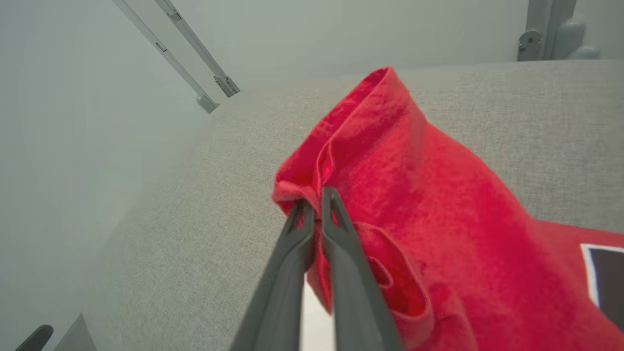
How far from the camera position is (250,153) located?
36.1 centimetres

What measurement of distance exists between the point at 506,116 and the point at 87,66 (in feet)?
3.344

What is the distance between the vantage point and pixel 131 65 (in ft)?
2.688

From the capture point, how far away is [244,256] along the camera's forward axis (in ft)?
0.836

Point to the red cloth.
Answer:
[417, 206]

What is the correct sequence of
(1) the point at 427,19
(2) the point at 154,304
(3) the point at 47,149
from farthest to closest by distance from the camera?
(3) the point at 47,149 > (1) the point at 427,19 > (2) the point at 154,304

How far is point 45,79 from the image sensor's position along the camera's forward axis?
0.648m

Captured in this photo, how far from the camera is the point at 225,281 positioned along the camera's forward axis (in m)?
0.249

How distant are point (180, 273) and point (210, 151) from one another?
0.674ft

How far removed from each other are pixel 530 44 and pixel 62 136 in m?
1.169

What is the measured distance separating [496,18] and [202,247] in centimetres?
64.1

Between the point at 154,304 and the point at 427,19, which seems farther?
the point at 427,19

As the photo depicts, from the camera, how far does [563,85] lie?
22.4cm

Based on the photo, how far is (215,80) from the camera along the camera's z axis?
3.537ft

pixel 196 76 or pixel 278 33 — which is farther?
pixel 196 76

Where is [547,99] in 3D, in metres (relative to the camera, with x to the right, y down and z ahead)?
(0.207, -0.067, 0.220)

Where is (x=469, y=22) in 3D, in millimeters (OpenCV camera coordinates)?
(315, -307, 502)

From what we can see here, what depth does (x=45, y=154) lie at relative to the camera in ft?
2.166
